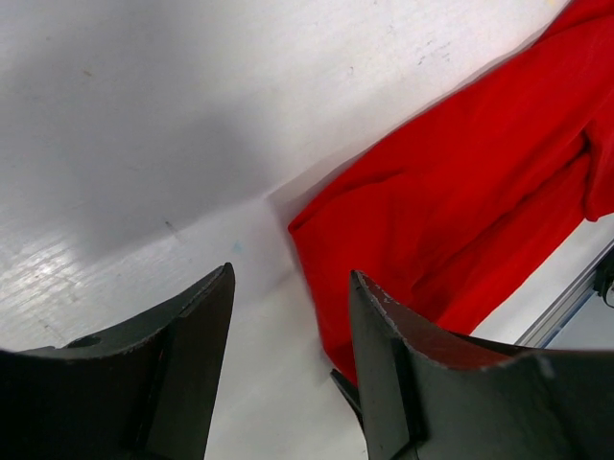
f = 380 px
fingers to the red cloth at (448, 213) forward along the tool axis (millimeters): 98
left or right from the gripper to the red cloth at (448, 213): right
